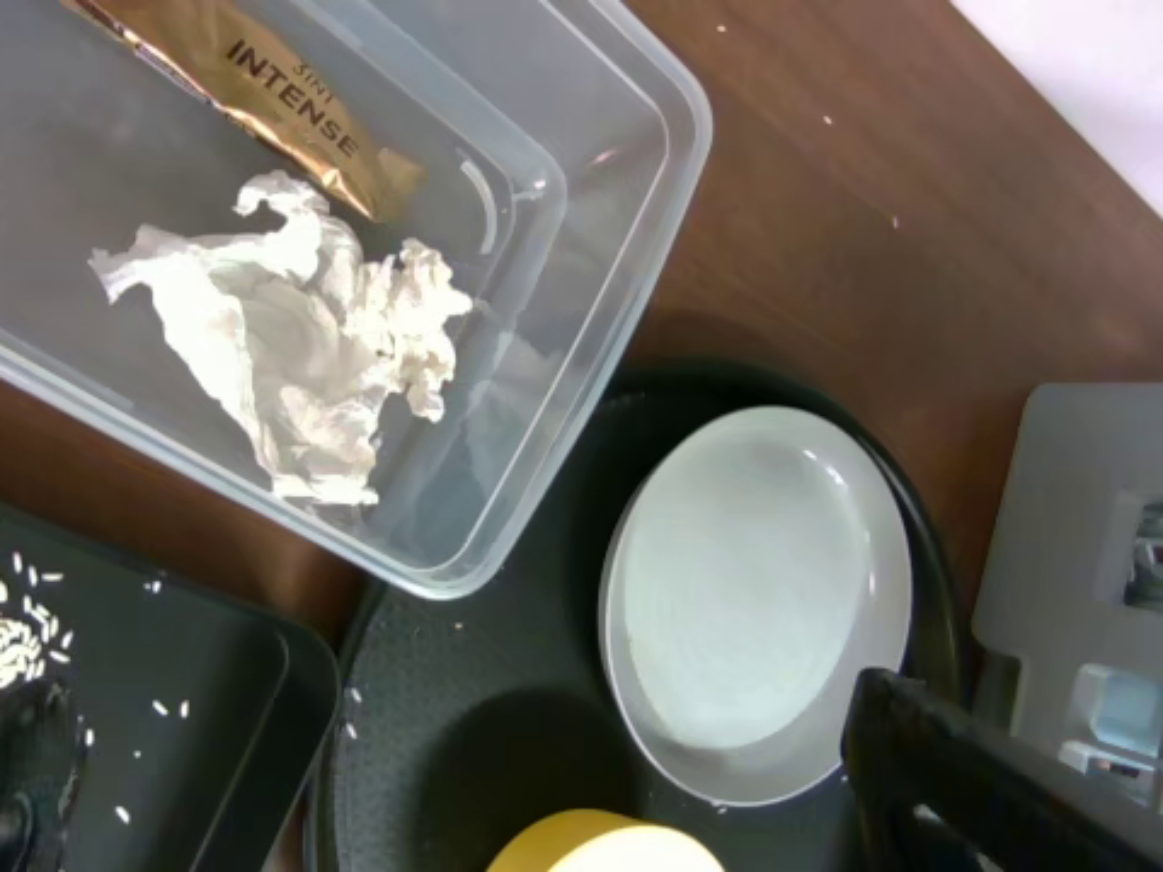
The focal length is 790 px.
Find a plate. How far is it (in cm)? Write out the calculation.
Position in the image: (754, 572)
Opposite edges: (654, 764), (852, 440)
Apparent size = √((852 − 654)² + (764 − 440)²) = 380 px
Physical size ≈ 18.6 cm
Distance from the camera = focal length × physical size / apparent size = 790 × 18.6 / 380 = 38.7 cm
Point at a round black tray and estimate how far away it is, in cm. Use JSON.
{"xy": [480, 742], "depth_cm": 33.0}
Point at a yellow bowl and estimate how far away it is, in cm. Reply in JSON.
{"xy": [568, 834], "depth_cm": 31.3}
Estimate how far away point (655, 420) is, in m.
0.37
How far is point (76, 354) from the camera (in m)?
0.27
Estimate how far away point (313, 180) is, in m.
0.27
